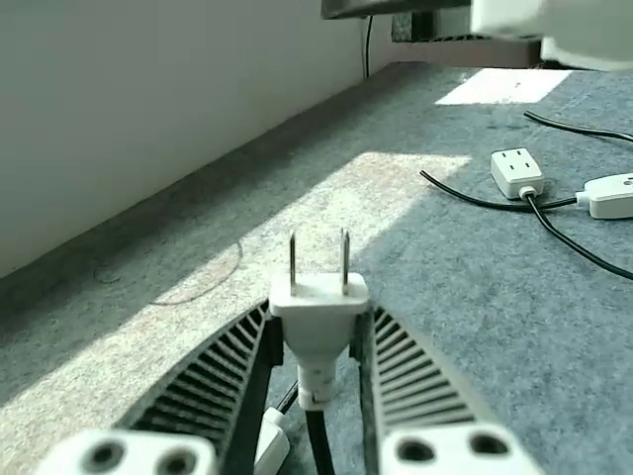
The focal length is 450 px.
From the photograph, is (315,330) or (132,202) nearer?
(315,330)

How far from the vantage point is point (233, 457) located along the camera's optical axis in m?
0.083

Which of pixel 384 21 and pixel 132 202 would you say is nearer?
pixel 132 202

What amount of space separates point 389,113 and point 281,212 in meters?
0.232

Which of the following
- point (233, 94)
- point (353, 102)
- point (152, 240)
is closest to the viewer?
point (152, 240)

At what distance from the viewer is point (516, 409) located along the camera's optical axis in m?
0.216

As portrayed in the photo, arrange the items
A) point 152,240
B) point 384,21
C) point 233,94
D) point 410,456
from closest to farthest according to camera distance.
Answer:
point 410,456
point 152,240
point 233,94
point 384,21

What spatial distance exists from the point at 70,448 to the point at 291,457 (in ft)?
0.546

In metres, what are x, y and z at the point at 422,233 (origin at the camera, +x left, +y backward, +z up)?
(-0.082, -0.343, 0.004)

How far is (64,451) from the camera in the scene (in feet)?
0.232

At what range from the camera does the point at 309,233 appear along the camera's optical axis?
37.4cm

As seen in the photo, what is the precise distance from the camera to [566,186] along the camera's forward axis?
35.7cm

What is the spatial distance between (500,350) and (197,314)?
200 millimetres

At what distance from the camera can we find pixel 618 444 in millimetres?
193

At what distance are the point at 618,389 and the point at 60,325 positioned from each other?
14.20 inches

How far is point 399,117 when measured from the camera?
0.540 m

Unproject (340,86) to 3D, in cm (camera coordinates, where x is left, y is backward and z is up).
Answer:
(-3.6, -67.4, 22.8)

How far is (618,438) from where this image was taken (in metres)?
0.195

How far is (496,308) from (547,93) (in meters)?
0.351

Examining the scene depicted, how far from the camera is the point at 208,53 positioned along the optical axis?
50.1 centimetres

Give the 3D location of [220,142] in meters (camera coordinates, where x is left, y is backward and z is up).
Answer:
(0.118, -0.544, 0.117)

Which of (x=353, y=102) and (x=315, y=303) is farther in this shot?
(x=353, y=102)

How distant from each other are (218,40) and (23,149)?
0.768 feet
